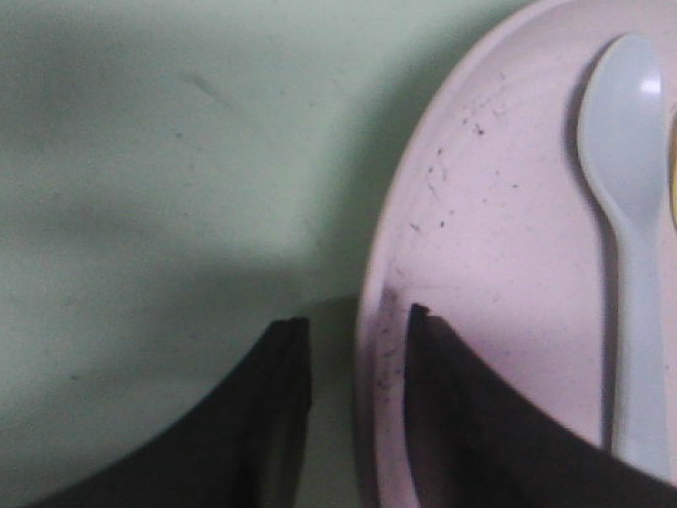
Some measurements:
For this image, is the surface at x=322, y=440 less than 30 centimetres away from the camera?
yes

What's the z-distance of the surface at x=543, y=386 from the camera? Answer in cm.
15.7 centimetres

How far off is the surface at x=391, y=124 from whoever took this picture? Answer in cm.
15.1 centimetres

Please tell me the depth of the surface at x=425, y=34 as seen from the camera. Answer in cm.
15.8 centimetres

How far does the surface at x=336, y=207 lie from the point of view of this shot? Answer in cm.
14.2 centimetres

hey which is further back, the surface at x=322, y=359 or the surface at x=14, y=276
the surface at x=322, y=359

